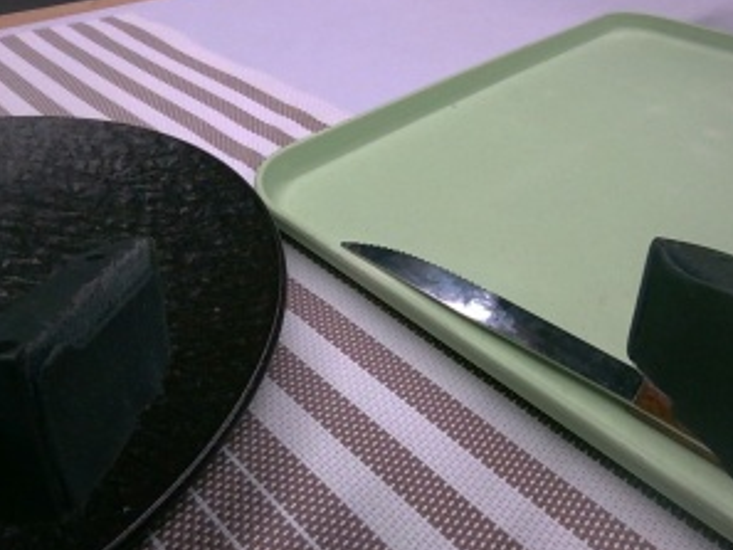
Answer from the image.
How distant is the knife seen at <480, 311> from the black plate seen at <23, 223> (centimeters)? 16 centimeters
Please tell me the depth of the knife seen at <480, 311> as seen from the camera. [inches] 7 inches
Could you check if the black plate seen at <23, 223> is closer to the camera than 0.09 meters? no
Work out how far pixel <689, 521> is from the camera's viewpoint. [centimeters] 13 centimeters
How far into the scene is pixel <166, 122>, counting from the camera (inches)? 11 inches
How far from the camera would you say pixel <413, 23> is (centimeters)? 42 centimeters
